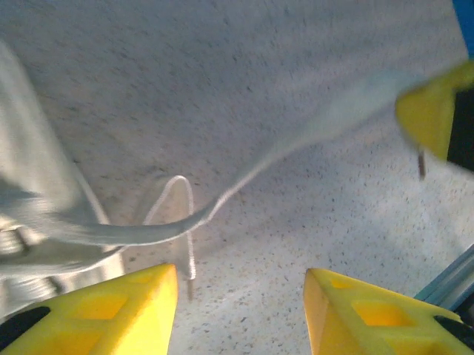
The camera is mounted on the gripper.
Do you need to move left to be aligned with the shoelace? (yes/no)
Yes.
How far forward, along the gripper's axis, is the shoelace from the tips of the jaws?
0.050 m.
